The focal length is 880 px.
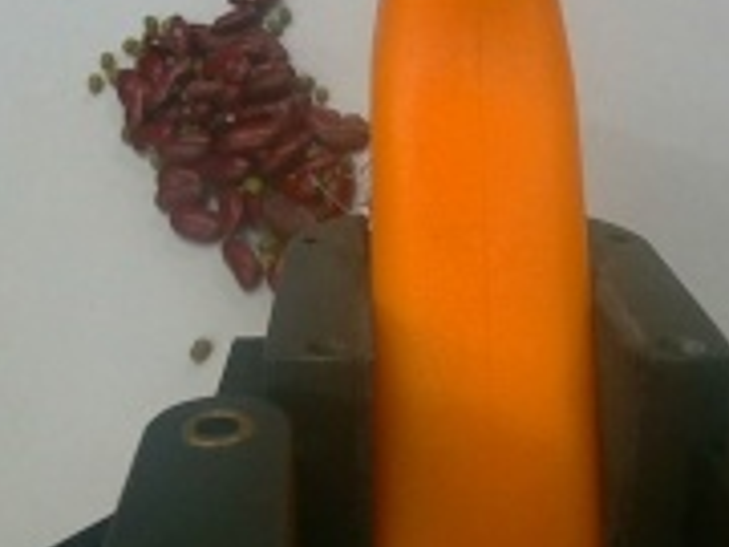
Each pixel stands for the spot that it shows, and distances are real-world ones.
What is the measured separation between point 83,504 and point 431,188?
0.156m

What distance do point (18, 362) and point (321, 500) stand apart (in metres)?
0.169

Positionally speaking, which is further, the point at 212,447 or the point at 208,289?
the point at 208,289

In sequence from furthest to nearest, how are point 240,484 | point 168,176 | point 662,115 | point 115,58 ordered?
1. point 115,58
2. point 168,176
3. point 662,115
4. point 240,484

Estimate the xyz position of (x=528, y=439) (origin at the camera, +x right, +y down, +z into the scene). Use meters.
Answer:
(0.014, 0.015, 0.076)

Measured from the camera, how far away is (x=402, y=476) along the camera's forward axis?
0.256 ft

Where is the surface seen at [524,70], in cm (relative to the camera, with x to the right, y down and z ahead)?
(1.4, -1.7, 7.5)

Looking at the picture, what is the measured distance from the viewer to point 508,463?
77 mm

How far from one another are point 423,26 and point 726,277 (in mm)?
130

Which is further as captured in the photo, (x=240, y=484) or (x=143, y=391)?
(x=143, y=391)

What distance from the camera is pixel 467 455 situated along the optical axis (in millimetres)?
76

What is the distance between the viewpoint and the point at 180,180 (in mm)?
232

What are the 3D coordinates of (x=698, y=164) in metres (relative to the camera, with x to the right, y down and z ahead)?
(0.075, -0.025, 0.196)

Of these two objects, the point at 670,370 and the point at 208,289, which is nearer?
the point at 670,370

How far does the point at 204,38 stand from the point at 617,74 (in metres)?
0.116

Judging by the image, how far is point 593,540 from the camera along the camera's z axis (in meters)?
0.078

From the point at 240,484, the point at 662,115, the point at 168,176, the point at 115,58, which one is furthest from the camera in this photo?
the point at 115,58

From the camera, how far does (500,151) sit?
0.073 metres

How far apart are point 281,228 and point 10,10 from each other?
13.9 cm

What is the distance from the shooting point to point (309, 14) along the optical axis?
25.0 centimetres

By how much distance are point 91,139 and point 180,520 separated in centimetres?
20.7

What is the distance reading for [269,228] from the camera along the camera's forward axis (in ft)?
0.716

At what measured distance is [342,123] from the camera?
0.742 feet
